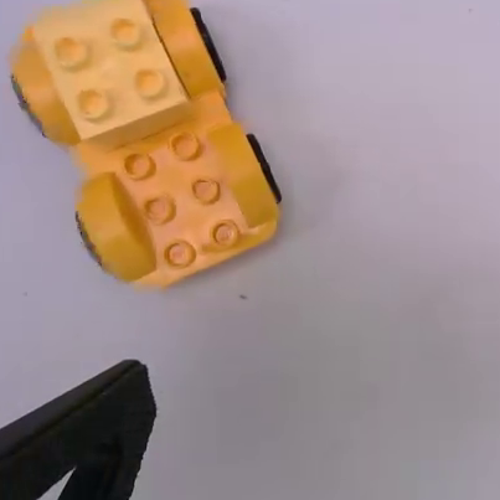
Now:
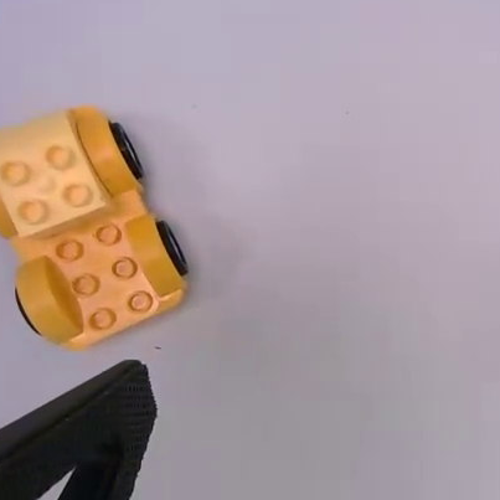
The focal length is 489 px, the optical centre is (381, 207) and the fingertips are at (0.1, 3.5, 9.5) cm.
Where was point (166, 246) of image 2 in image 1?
[258, 162]
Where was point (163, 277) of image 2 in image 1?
[252, 203]
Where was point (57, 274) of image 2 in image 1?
[126, 196]
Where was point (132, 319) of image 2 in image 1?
[214, 256]
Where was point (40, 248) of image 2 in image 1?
[105, 162]
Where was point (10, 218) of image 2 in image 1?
[68, 116]
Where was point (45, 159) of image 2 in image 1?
[110, 35]
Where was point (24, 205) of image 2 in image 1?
[84, 95]
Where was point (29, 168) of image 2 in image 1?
[90, 46]
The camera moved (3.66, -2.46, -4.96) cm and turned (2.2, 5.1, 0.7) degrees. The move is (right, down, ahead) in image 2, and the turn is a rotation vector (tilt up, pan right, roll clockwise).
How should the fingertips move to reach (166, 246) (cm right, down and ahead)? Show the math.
In image 1: (258, 162)
Lens distortion: small
With the camera's turn undone = (258, 162) rotated by (-2.2, -5.1, -0.7) degrees = (210, 182)
Disparity in y = 182 - 246 = -64 px
Pixels from centre = 182 - 207 = -25 px
Depth = (focal length × move down - pixels from centre × move ahead) / disparity = (489 × (-2.46) - (-25) × (-4.96)) / (-64) = (-1202.94 - 124) / (-64) = -1326.94 / (-64) = 20.7 cm
Right of the camera = (x - centre x) × depth / focal length = (166 - 381) × 20.7 / 489 = -9.1 cm
Down from the camera = (y - centre y) × depth / focal length = (246 - 207) × 20.7 / 489 = 1.7 cm
From the fingertips = (right, down, depth) - fingertips = (-9.1, 1.7, 20.7) - (0.1, 3.5, 9.5) = (-9.2, -1.8, 11.2) cm
Is that point where the fingertips would close? no
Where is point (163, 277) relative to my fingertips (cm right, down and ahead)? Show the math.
In image 1: (252, 203)
Lens distortion: small
With the camera's turn undone = (252, 203) rotated by (-2.2, -5.1, -0.7) degrees = (204, 224)
Disparity in y = 224 - 277 = -53 px
Pixels from centre = 224 - 207 = 17 px
Depth = (focal length × move down - pixels from centre × move ahead) / disparity = (489 × (-2.46) - 17 × (-4.96)) / (-53) = (-1202.94 - (-84.32)) / (-53) = -1118.62 / (-53) = 21.1 cm
Right of the camera = (x - centre x) × depth / focal length = (163 - 381) × 21.1 / 489 = -9.4 cm
Down from the camera = (y - centre y) × depth / focal length = (277 - 207) × 21.1 / 489 = 3.0 cm
From the fingertips = (right, down, depth) - fingertips = (-9.4, 3.0, 21.1) - (0.1, 3.5, 9.5) = (-9.5, -0.5, 11.6) cm
Is that point where the fingertips would close? no
